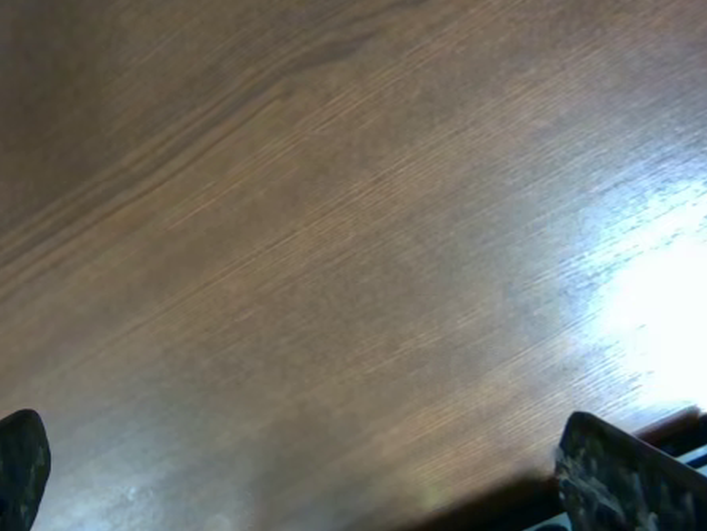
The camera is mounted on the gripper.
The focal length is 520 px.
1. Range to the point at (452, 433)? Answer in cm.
36.6cm
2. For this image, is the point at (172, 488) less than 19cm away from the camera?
no
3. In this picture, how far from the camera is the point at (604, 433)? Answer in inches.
3.4in
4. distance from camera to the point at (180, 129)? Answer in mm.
316mm
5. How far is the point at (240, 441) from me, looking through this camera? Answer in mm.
371mm
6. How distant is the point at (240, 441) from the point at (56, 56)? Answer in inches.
11.4in
